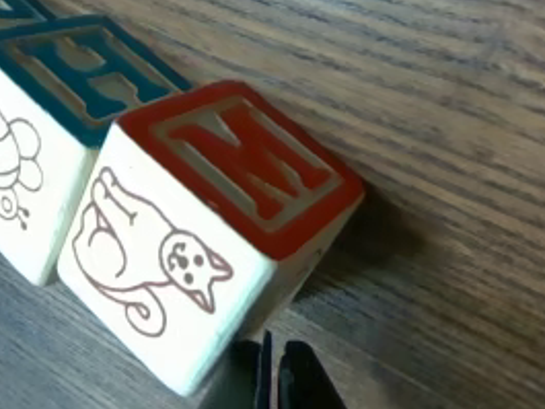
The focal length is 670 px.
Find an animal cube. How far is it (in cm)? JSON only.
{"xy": [219, 202], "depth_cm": 8.3}
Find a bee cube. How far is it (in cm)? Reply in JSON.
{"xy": [58, 75], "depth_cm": 10.2}
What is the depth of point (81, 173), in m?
0.093
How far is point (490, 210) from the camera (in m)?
0.095
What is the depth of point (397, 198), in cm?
10.2
